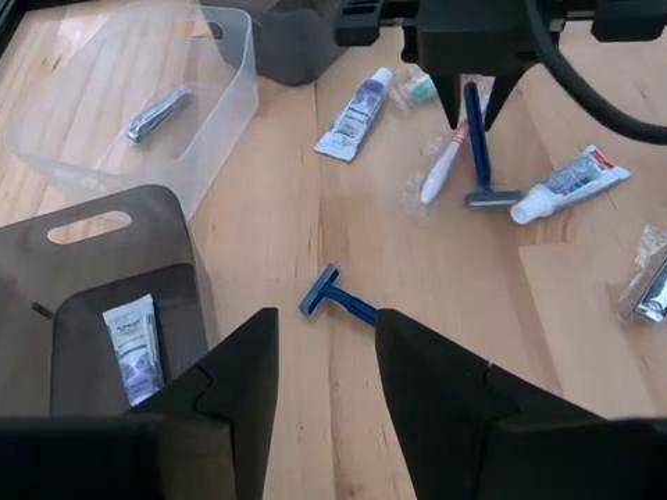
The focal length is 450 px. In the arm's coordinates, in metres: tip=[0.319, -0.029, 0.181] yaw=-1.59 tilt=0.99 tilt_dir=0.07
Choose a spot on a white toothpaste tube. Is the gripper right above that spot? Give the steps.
White toothpaste tube: pixel (588, 174)
Spot straight below the gripper: (351, 478)
Gap right in the image ~ 0.193 m
Gap up in the image ~ 0.197 m
Image right, in the arm's axes = (cos(yaw), sin(yaw)) = (cos(-1.59), sin(-1.59)) = (-0.019, -1.000)
Image up, in the arm's axes = (-sin(yaw), cos(yaw)) = (1.000, -0.019)
Move = gap right * image right + gap up * image up = 0.193 * (-0.019, -1.000) + 0.197 * (1.000, -0.019) = (0.193, -0.197) m
Goal = tip + move = (0.319, -0.029) + (0.193, -0.197) = (0.512, -0.226) m
Length of the move = sqrt(0.193**2 + (-0.197)**2) = 0.276 m
Lined up (within 0.02 m)? 0.276 >= 0.02, so no
